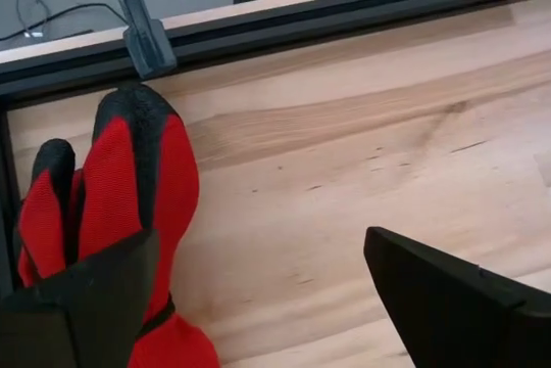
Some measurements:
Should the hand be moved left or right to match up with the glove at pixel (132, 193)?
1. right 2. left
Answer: 2
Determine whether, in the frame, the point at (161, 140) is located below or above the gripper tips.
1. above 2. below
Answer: 1
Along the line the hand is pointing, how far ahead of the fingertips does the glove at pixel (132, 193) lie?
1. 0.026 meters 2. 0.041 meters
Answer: 1
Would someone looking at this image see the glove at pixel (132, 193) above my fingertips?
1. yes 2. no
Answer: 1
